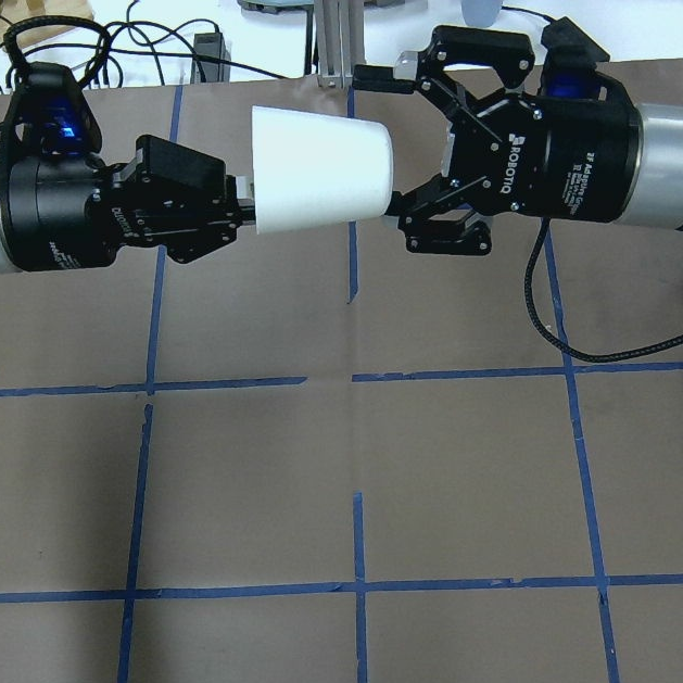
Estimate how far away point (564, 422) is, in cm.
84.9
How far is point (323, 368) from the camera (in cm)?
89.6
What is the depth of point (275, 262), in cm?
95.6
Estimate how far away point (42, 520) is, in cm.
83.2
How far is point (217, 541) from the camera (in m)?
0.812
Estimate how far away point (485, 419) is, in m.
0.855
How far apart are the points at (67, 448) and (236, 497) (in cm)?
20.7
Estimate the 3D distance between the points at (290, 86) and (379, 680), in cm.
79.9
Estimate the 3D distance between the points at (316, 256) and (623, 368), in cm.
39.2
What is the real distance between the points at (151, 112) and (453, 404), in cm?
60.8
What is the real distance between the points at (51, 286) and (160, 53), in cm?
47.4
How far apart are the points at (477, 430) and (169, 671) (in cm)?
41.1
